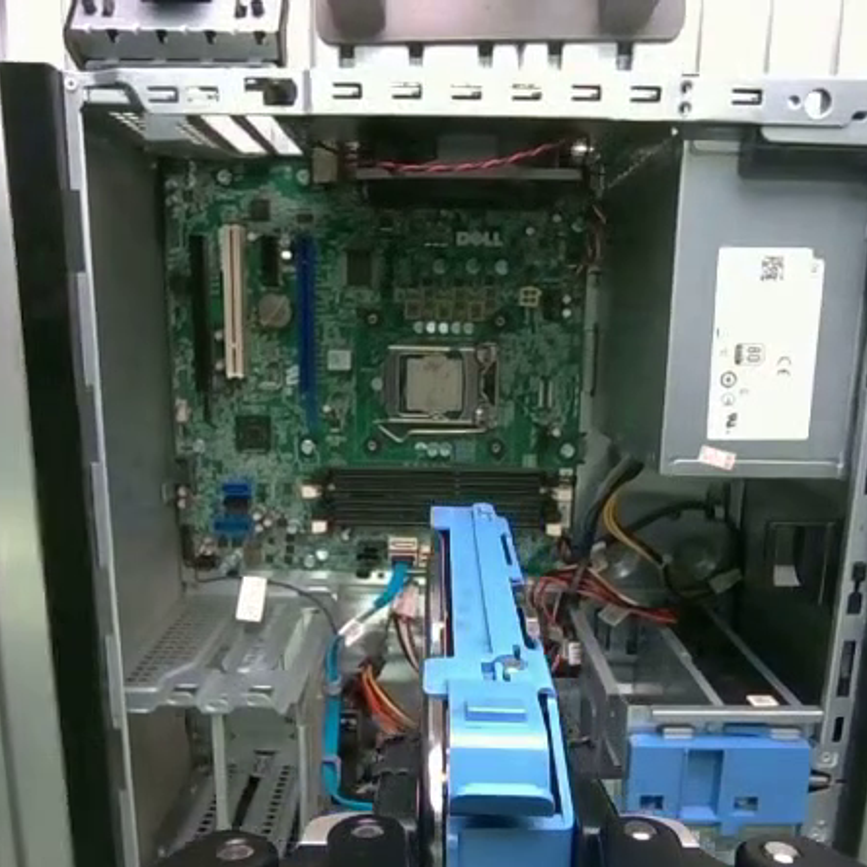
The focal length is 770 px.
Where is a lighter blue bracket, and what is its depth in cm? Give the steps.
Location: (721, 770)
Edges: (625, 781), (808, 787)
Size in the image = √((808 - 625)² + (787 - 781)²) = 183 px
True size ≈ 8.2 cm
Depth = focal length × true size / size in the image = 770 × 8.2 / 183 = 34.5 cm
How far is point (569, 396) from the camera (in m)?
0.461
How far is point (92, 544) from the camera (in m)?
0.324
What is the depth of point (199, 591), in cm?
49.4
